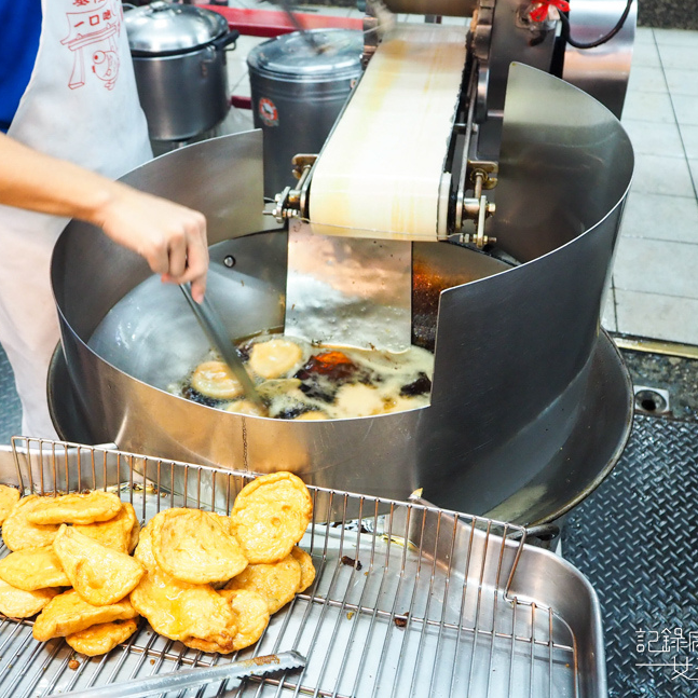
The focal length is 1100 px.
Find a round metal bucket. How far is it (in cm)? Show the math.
Location: (301, 94)
Endpoints: (264, 193), (327, 29)
Apparent span = sqrt((327 - 264)**2 + (193 - 29)**2) = 176 px
True span ~ 40.2 cm
Distance from the camera = focal length * true span / apparent span = 1100 * 40.2 / 176 = 251.2 cm
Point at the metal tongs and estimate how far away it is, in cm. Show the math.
Location: (222, 343)
Endpoints: (186, 284), (265, 408)
Apparent span = sqrt((265 - 186)**2 + (408 - 284)**2) = 147 px
True span ~ 18.5 cm
Distance from the camera = focal length * true span / apparent span = 1100 * 18.5 / 147 = 138.4 cm
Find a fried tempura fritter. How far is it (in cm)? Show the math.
Location: (76, 615)
Endpoints: (33, 624), (131, 606)
Apparent span = sqrt((131 - 33)**2 + (624 - 606)**2) = 100 px
True span ~ 9.0 cm
Distance from the camera = focal length * true span / apparent span = 1100 * 9.0 / 100 = 99.0 cm
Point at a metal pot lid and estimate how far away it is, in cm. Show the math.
Location: (306, 56)
Endpoints: (247, 59), (361, 49)
Apparent span = sqrt((361 - 247)**2 + (59 - 49)**2) = 114 px
True span ~ 26.2 cm
Distance from the camera = focal length * true span / apparent span = 1100 * 26.2 / 114 = 252.8 cm
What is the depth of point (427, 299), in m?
1.53
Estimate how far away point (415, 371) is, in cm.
149.8
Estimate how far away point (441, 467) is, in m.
1.17
